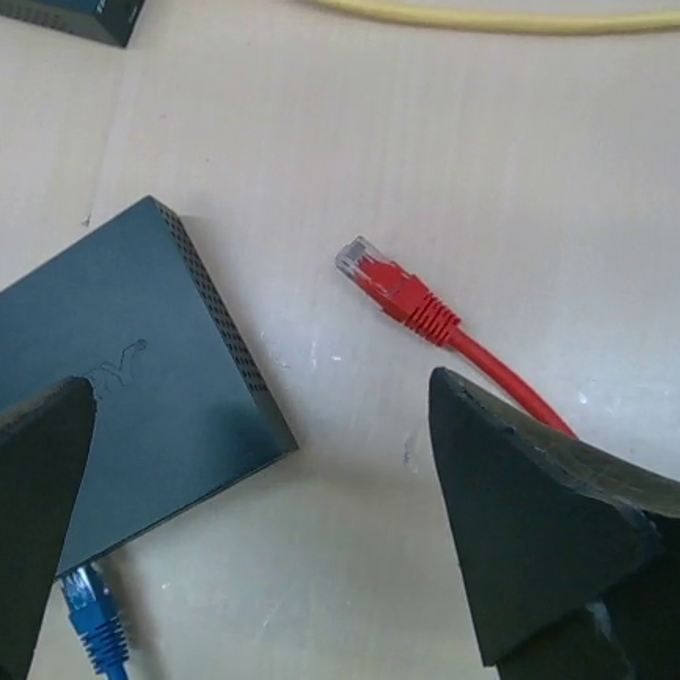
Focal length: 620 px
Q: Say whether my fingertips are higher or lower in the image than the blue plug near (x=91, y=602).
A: higher
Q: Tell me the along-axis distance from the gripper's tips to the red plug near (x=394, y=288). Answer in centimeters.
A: 4.8 centimeters
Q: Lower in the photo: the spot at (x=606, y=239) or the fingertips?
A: the fingertips
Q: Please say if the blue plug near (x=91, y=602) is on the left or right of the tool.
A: left
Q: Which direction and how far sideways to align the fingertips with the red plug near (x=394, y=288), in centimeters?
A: right: 4.1 centimeters
